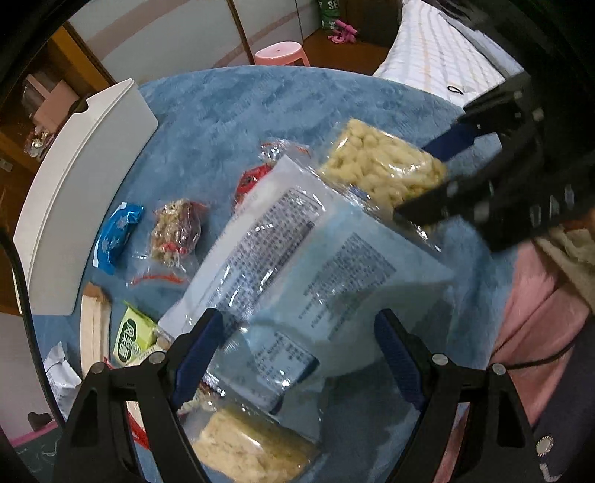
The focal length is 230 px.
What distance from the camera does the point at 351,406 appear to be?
0.13 metres

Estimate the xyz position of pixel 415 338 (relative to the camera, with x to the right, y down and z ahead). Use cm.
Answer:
(5.0, 3.6, 8.1)

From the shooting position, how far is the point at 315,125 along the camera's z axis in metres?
0.19

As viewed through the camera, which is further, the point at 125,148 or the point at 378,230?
the point at 125,148

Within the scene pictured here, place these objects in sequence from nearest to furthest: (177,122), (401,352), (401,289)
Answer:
(401,352)
(401,289)
(177,122)

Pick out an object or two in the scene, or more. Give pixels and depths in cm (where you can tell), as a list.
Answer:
- blue wrapper [119, 234]: 17.6 cm
- green pack [134, 338]: 14.7 cm
- clear bag [175, 230]
- puffed snack pack [383, 167]: 13.4 cm
- white bin [74, 208]
- red pack [253, 178]

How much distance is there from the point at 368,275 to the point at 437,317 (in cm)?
7.3

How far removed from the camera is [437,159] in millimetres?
133

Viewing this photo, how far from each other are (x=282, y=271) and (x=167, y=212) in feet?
0.36

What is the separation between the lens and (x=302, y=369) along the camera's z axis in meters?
0.11

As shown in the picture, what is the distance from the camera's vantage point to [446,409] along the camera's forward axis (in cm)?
4.4

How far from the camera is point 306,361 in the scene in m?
0.11

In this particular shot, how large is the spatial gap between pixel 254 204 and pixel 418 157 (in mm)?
116

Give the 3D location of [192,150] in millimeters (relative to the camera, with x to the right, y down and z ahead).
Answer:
(-109, -109, 208)

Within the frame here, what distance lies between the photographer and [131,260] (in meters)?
0.18

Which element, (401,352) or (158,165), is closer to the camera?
(401,352)

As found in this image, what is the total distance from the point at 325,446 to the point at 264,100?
327 mm

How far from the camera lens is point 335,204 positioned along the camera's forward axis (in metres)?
0.12
